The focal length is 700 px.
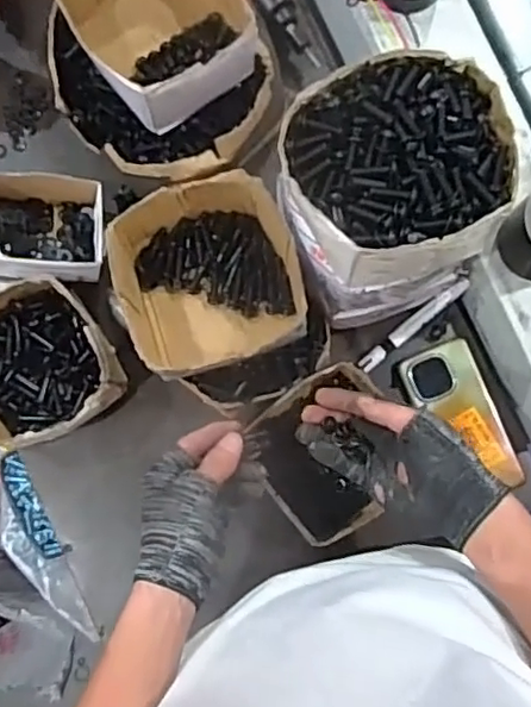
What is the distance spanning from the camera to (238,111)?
2.352 feet

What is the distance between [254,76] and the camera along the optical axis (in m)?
0.704

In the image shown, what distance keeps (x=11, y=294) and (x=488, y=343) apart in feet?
1.601

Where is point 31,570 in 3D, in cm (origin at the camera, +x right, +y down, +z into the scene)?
(-35.5, 33.0, 104.8)

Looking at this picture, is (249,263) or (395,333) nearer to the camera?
(249,263)

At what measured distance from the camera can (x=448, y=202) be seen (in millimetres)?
496

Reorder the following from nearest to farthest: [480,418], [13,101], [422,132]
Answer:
[422,132] < [480,418] < [13,101]

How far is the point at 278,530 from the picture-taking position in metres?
0.691

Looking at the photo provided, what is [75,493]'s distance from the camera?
0.729 meters

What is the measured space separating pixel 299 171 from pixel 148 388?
323 mm

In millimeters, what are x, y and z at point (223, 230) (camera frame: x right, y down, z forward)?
(-39, -111, 649)

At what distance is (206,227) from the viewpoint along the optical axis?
65.1cm

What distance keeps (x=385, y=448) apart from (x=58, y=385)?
347 mm

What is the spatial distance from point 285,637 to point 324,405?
20.8 centimetres

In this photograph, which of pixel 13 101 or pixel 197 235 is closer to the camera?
pixel 197 235

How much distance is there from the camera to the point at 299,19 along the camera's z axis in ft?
2.490

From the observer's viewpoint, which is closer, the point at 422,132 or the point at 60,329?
the point at 422,132

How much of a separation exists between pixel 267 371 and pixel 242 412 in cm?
6.8

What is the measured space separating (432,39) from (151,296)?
1.233 ft

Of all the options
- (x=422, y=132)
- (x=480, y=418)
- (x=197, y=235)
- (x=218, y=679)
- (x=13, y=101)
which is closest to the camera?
(x=218, y=679)

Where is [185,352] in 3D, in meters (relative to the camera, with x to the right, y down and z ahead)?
(-0.075, 0.000, 0.653)

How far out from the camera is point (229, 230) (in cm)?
64.9

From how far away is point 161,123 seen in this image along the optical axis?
2.236ft
